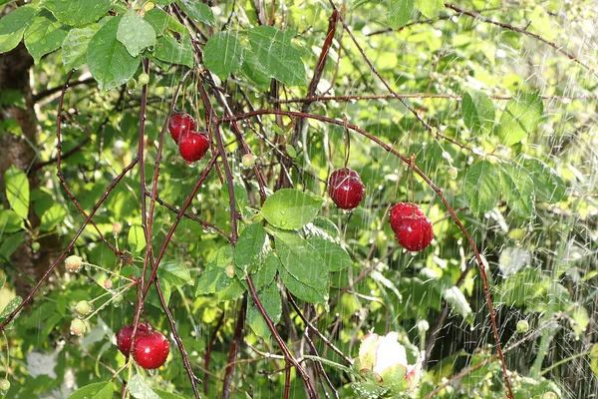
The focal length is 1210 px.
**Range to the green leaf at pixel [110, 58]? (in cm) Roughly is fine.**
The green leaf at pixel [110, 58] sits about 55 centimeters away.

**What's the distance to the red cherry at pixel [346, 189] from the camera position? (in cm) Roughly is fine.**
About 65 centimeters from the camera.

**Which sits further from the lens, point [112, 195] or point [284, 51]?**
That would be point [112, 195].

